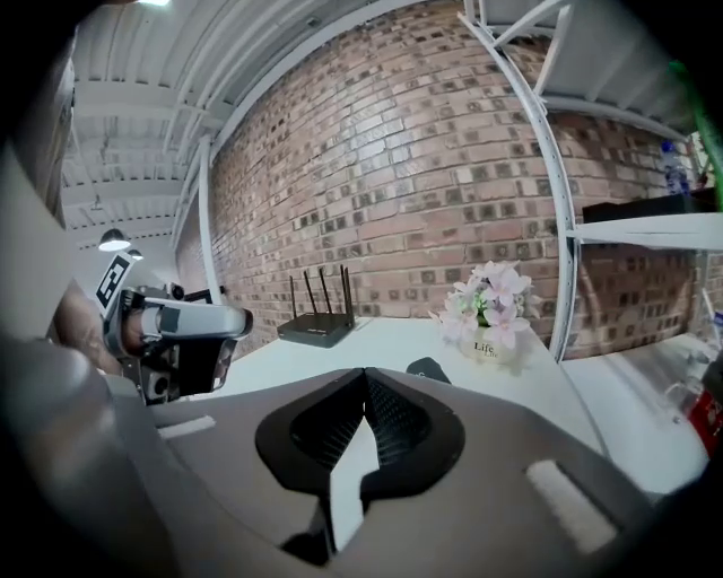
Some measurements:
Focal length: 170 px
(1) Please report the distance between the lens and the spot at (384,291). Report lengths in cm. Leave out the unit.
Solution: 62.5
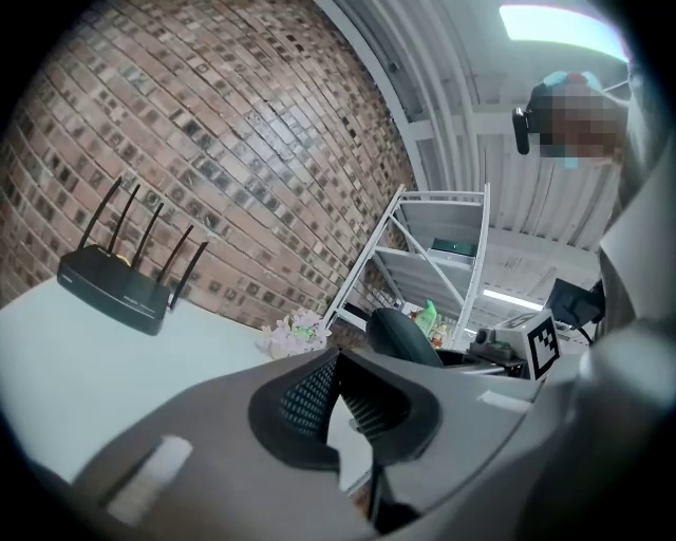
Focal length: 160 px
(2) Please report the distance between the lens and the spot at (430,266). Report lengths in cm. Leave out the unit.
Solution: 73.7
